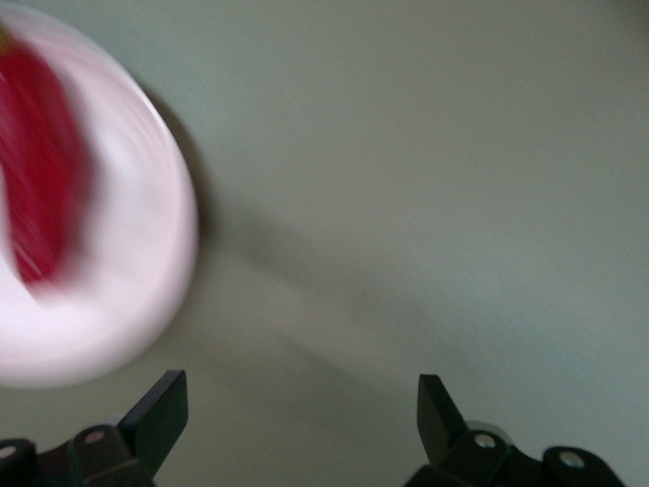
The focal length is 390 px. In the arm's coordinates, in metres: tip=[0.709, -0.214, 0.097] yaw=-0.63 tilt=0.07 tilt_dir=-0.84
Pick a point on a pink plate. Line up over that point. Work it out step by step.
Pink plate: at (68, 334)
Where the gripper would land: (302, 328)
Offset right in the image: about -0.144 m
Offset up in the image: about 0.004 m
Image right, in the arm's axes = (cos(yaw), sin(yaw)) = (cos(-0.63), sin(-0.63)) = (0.808, -0.589)
Image up, in the arm's axes = (-sin(yaw), cos(yaw)) = (0.589, 0.808)
Move = offset right * image right + offset up * image up = -0.144 * (0.808, -0.589) + 0.004 * (0.589, 0.808) = (-0.114, 0.088) m
Goal = tip + move = (0.709, -0.214) + (-0.114, 0.088) = (0.595, -0.126) m
Distance to move = sqrt((-0.114)^2 + 0.088^2) = 0.144 m
Already lined up (within 0.02 m)? 0.144 >= 0.02, so no
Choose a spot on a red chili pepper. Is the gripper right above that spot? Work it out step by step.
Red chili pepper: at (44, 154)
Where the gripper would land: (302, 328)
Offset right in the image: about -0.145 m
Offset up in the image: about 0.112 m
Image right, in the arm's axes = (cos(yaw), sin(yaw)) = (cos(-0.63), sin(-0.63)) = (0.808, -0.589)
Image up, in the arm's axes = (-sin(yaw), cos(yaw)) = (0.589, 0.808)
Move = offset right * image right + offset up * image up = -0.145 * (0.808, -0.589) + 0.112 * (0.589, 0.808) = (-0.051, 0.176) m
Goal = tip + move = (0.709, -0.214) + (-0.051, 0.176) = (0.658, -0.038) m
Distance to move = sqrt((-0.051)^2 + 0.176^2) = 0.183 m
Lined up (within 0.02 m)? 0.183 >= 0.02, so no
